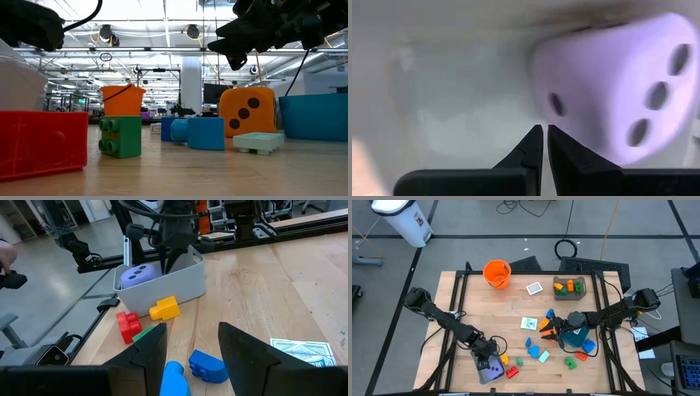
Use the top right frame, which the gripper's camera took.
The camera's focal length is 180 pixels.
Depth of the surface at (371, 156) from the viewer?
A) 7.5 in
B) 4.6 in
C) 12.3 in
B
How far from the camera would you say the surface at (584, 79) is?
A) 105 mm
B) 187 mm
A
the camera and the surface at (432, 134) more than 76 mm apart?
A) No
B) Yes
B
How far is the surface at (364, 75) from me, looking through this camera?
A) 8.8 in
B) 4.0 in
B
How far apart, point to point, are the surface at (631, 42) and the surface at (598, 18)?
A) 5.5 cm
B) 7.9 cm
B
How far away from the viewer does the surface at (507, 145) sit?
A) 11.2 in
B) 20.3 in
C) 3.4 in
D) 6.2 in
D
